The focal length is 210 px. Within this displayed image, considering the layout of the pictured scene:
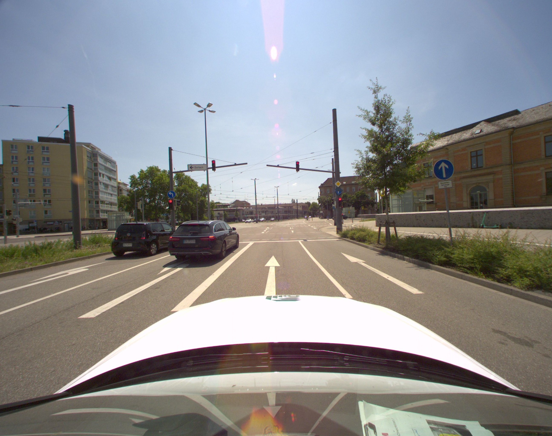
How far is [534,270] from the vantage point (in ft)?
12.7

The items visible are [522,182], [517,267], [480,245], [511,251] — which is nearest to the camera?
[517,267]

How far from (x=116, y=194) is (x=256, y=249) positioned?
8660 cm

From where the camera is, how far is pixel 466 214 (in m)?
15.6

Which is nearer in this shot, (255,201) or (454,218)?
(454,218)

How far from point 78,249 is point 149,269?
6.68m

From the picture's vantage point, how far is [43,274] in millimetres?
6078

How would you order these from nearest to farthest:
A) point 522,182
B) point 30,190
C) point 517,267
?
1. point 517,267
2. point 522,182
3. point 30,190

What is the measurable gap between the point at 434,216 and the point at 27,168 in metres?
84.8

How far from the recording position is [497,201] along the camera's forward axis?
26318 mm

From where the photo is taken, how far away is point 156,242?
30.6 feet

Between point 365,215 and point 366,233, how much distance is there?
229 ft

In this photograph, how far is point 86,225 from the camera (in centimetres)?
5615

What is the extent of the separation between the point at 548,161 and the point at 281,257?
3452cm

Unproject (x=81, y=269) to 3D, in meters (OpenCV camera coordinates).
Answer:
(-6.46, 1.68, 6.73)

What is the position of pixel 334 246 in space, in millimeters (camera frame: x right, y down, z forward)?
(2886, 1537, 10956)

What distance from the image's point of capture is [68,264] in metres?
7.39

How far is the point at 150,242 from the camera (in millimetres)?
8888

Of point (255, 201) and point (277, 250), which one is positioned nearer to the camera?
point (277, 250)

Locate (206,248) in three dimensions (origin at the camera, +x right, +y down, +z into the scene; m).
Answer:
(-2.52, 1.07, 7.10)

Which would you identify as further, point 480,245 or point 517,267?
point 480,245

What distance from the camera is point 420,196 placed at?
27.5m

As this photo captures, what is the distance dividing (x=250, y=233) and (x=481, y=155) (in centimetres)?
3735
